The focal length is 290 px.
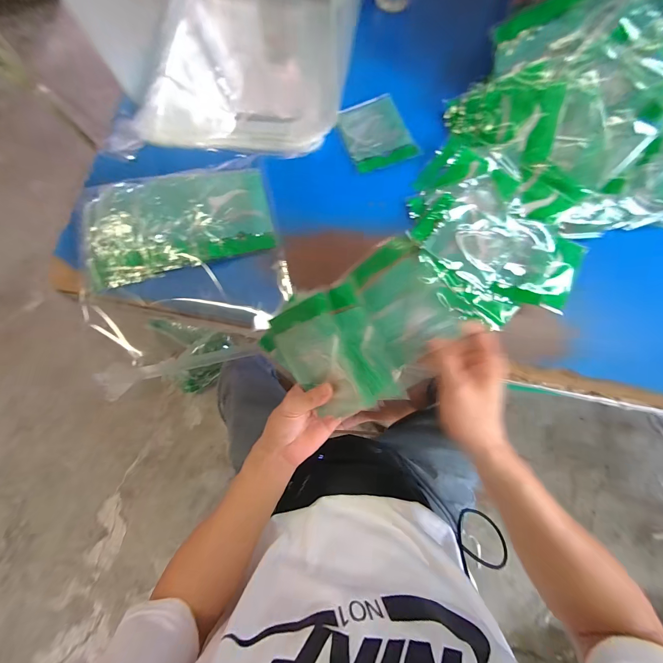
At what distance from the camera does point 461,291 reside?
40.4cm

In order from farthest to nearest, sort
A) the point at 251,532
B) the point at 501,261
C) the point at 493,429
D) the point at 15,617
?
the point at 15,617 > the point at 501,261 > the point at 251,532 > the point at 493,429

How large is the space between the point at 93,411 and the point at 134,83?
1154 millimetres

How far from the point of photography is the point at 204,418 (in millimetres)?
1129

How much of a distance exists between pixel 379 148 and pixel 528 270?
0.979 feet

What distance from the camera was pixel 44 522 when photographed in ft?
3.776

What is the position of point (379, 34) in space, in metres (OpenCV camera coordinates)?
(0.095, -0.582, 0.560)

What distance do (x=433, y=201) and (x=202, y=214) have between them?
0.354 meters

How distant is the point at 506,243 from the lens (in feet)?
1.360

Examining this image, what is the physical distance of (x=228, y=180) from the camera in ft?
1.478

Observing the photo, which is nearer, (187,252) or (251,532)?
(251,532)

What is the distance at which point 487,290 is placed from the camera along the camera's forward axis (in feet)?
1.299

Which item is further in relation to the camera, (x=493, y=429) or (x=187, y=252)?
(x=187, y=252)

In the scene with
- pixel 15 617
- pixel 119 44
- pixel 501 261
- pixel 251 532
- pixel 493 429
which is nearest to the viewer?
pixel 493 429

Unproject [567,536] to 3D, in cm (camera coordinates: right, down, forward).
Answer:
(22.9, 19.9, 27.9)

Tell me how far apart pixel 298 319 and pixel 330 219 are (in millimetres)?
207

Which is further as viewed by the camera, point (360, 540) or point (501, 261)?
point (501, 261)

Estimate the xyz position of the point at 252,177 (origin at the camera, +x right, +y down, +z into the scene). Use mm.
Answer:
(-125, -244, 453)

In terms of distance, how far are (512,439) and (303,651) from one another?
3.720ft

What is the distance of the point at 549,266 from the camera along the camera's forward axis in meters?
0.401

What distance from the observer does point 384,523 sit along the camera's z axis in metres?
0.389

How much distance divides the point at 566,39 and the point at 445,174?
0.228 metres

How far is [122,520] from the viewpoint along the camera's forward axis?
1.110 meters
